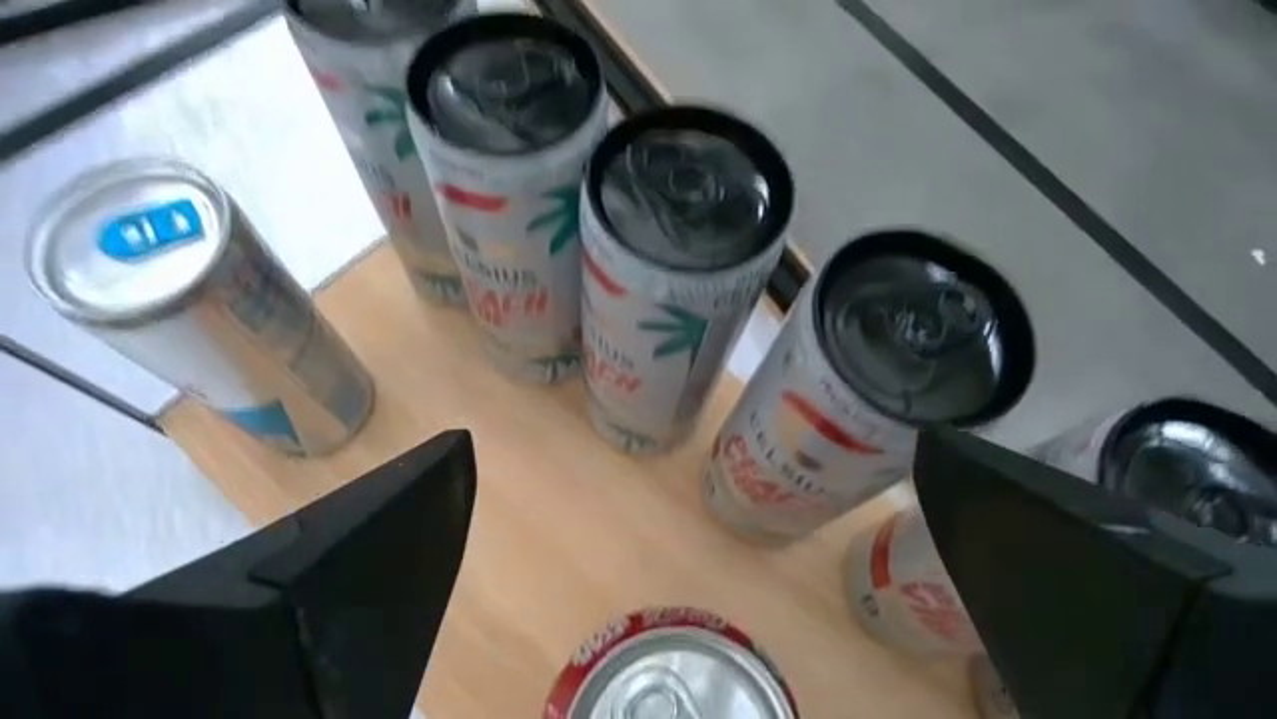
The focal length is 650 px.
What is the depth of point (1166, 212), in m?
1.471
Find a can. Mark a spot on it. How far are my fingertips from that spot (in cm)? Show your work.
Where the fingertips would meet: at (696, 469), depth ≈ 10.9 cm
Can: at (152, 266), depth ≈ 17.2 cm
Ahead = object depth − fingertip depth = 17.2 − 10.9 = 6.3 cm
Right of the fingertips ≈ -14.0 cm
Down from the fingertips ≈ -4.3 cm
Distance = √(ahead² + right² + down²) = √(6.3² + (-14.0)² + (-4.3)²) = 15.9 cm
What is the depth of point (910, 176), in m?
1.485
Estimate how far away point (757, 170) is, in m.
0.168
